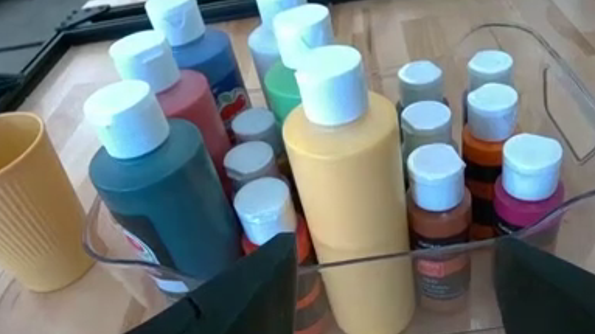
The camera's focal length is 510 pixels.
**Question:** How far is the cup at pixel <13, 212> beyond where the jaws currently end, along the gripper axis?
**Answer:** roughly 17.7cm

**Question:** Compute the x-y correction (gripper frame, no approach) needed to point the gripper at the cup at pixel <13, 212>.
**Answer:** left: 21.5cm, then down: 7.3cm

